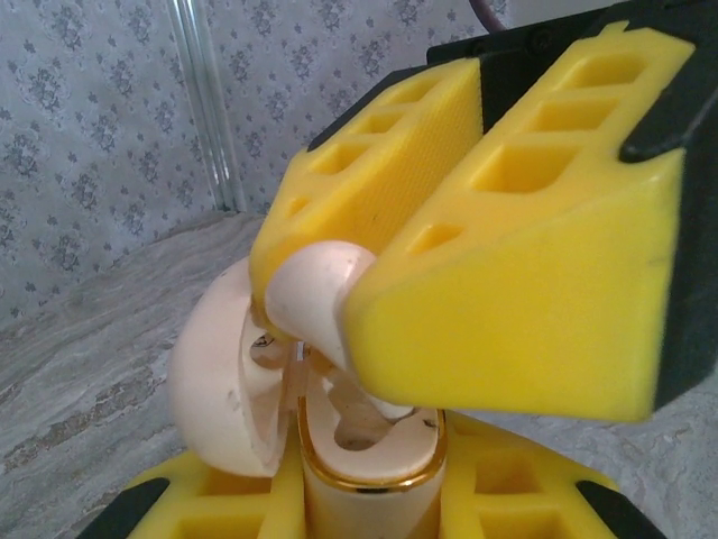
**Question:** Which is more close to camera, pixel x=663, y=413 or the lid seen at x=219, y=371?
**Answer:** the lid seen at x=219, y=371

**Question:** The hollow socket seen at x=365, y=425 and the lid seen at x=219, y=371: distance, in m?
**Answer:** 0.024 m

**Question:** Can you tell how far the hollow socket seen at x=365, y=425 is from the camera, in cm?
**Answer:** 6.9 cm

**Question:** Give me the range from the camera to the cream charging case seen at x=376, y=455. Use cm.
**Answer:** 6.5 cm

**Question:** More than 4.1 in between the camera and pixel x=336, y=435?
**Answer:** no

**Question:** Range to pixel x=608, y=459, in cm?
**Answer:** 29.5 cm

